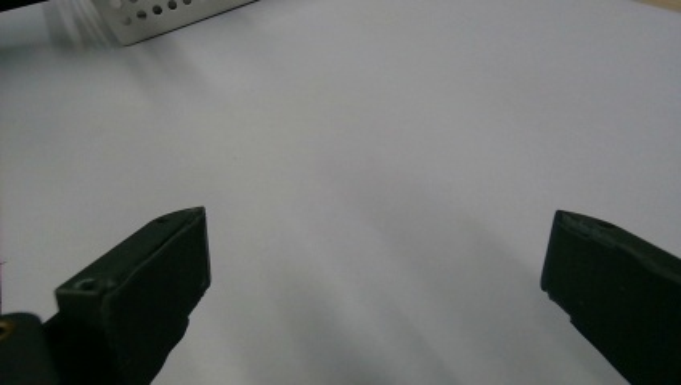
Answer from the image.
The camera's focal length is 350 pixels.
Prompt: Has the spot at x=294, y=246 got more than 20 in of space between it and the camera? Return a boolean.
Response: false

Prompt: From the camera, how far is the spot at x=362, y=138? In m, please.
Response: 0.217 m

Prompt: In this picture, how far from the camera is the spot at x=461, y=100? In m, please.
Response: 0.234 m

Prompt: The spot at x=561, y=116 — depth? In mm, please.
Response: 214 mm

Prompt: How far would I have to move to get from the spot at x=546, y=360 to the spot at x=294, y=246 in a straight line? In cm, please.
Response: 11.4 cm

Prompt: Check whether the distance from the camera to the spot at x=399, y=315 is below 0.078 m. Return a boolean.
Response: false

